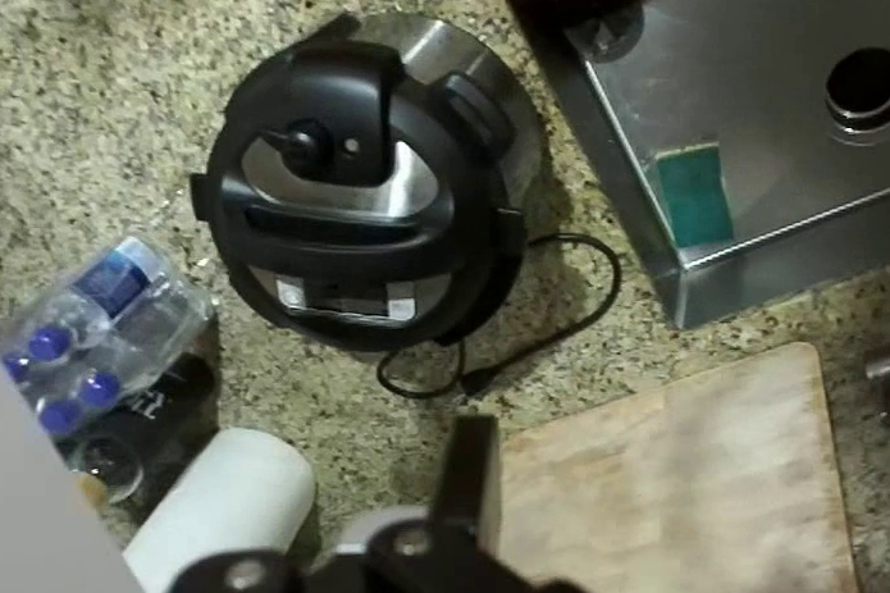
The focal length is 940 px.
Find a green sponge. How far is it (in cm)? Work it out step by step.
Pixel: (688, 167)
Endpoints: (685, 148), (702, 245)
Span in pixels = sqrt((702 - 685)**2 + (245 - 148)**2) = 98 px
True span ~ 11.5 cm
Depth = focal length * true span / span in pixels = 940 * 11.5 / 98 = 110.3 cm
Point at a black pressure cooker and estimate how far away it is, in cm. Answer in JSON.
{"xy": [375, 158], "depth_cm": 66.0}
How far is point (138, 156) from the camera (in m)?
0.962
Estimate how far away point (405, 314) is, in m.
0.728
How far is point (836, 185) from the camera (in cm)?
104.1
